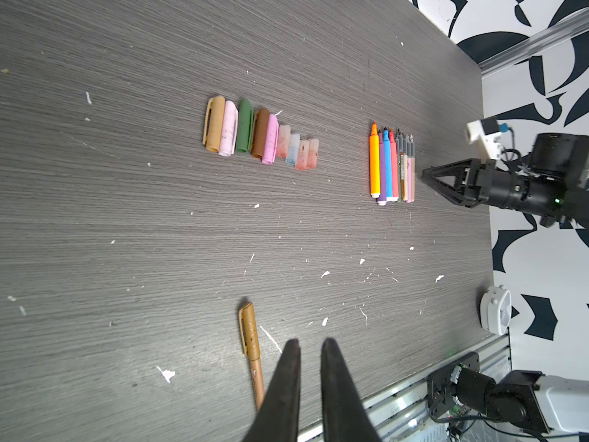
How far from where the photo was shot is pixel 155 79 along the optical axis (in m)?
0.26

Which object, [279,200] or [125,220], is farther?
[279,200]

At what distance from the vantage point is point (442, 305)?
518mm

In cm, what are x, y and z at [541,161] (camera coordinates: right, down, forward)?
(38.6, -8.7, 36.6)

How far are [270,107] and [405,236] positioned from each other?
32.3 centimetres

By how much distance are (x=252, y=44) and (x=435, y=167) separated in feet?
1.16

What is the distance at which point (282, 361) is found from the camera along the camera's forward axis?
8.2 centimetres

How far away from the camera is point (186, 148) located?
271mm

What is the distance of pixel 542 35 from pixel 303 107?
76.7 centimetres

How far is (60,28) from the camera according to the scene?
0.22 metres

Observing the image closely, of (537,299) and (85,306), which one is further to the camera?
(537,299)

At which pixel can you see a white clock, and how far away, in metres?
(495,314), 0.564 metres

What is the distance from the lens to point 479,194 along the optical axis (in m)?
0.39

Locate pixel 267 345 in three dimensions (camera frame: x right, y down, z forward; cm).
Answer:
(-3.0, 13.9, 30.8)

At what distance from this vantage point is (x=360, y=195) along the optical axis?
404mm

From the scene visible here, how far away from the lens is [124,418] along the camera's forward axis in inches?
9.30

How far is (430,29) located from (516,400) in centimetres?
71.8

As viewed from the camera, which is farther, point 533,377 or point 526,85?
point 526,85
